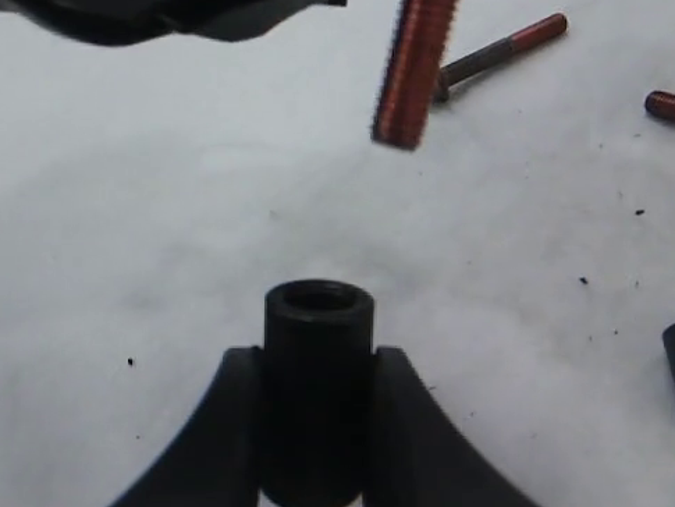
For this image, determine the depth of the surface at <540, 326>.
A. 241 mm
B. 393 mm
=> A
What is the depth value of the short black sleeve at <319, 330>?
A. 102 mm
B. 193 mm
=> A
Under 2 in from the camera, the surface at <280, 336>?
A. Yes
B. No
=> B
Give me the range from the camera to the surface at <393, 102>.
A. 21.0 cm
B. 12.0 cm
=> B
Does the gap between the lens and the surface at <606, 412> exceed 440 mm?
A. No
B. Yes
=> A
